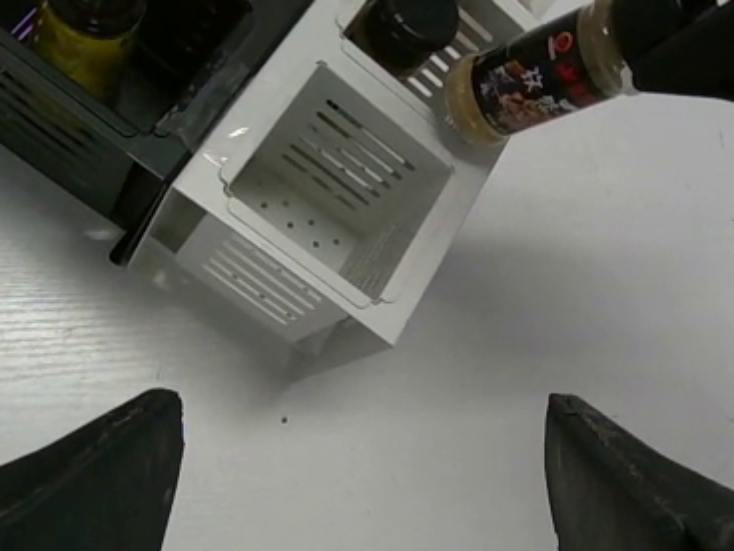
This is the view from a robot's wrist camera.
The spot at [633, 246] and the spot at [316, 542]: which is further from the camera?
spot at [633, 246]
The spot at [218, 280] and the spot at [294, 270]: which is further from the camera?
spot at [218, 280]
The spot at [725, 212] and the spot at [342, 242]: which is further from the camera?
spot at [725, 212]
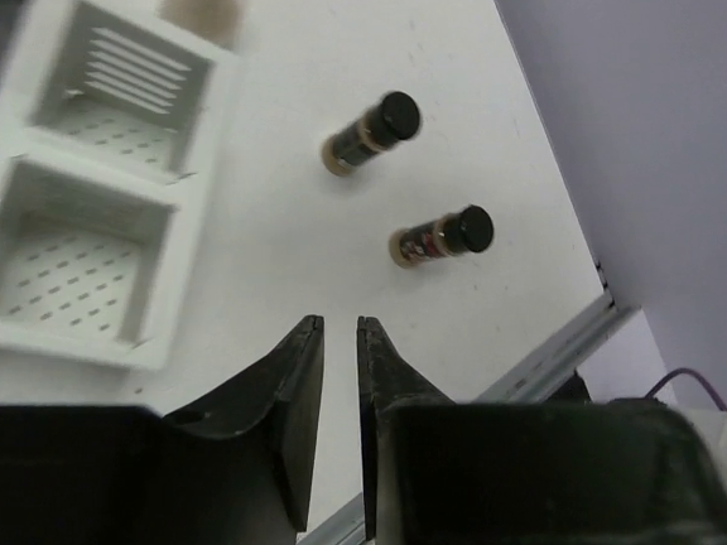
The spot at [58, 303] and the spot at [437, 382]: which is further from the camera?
spot at [437, 382]
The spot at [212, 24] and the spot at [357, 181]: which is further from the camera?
spot at [357, 181]
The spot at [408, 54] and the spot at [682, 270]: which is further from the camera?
spot at [682, 270]
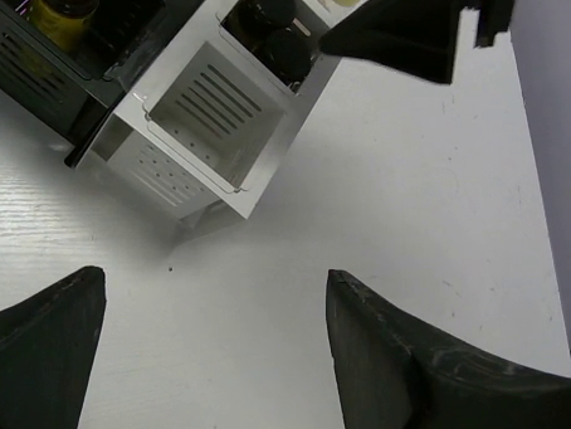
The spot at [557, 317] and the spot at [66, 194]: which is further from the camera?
spot at [557, 317]
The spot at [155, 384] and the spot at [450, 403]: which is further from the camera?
spot at [155, 384]
